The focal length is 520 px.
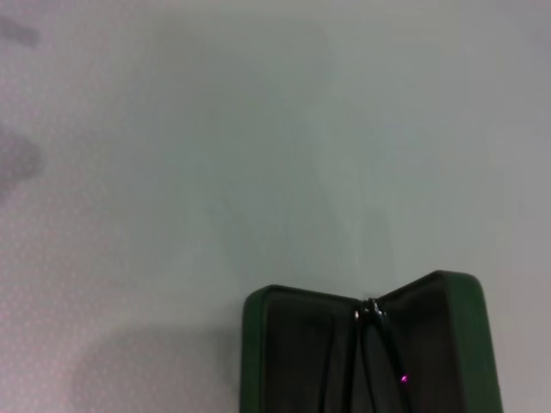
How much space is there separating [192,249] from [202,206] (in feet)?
0.06

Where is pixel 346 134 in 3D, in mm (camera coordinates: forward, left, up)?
(287, -36, 40)

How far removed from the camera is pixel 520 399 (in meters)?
0.31

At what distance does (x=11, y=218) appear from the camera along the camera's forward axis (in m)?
0.18

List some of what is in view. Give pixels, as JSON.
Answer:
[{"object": "open green glasses case", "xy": [362, 353]}, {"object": "black glasses", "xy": [372, 323]}]

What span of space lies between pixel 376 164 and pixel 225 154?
0.321 ft

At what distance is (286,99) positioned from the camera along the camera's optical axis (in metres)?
0.27

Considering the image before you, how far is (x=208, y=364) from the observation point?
0.20m

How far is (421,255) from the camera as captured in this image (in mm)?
294

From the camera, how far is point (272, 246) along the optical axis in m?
0.23

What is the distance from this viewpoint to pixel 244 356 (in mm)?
206

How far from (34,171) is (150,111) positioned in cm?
5.5

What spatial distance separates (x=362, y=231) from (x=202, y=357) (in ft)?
0.36

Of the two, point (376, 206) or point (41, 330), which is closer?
point (41, 330)

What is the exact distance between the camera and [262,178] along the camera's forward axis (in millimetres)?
243

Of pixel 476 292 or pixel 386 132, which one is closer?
pixel 476 292

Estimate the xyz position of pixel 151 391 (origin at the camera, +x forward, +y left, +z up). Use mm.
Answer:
(189, 47, -66)
